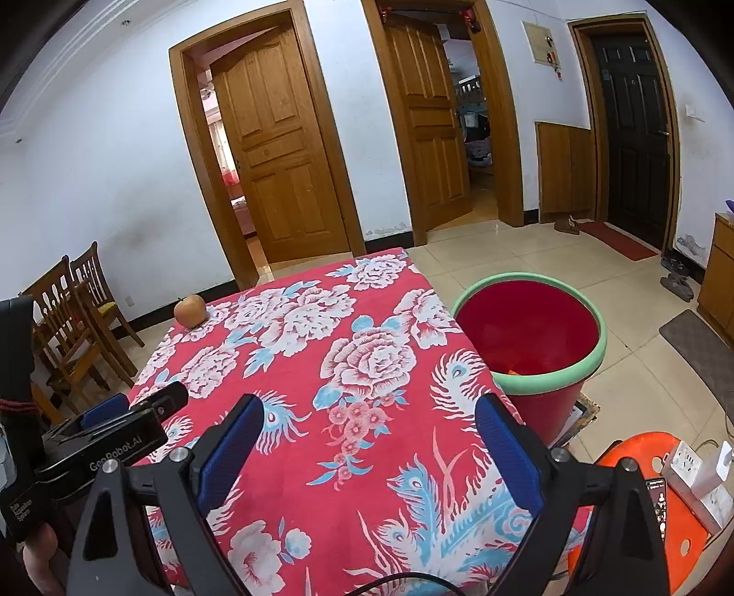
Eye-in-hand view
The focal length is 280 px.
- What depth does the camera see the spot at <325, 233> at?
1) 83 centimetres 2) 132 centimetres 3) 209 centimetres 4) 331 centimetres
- 3
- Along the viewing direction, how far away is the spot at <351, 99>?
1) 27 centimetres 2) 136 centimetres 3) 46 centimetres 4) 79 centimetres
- 2
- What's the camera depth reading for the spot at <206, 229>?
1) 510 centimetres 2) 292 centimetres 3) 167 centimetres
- 3
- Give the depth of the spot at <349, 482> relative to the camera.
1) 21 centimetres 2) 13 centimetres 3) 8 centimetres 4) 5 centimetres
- 1
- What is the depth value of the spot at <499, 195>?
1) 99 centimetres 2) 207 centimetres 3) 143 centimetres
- 2
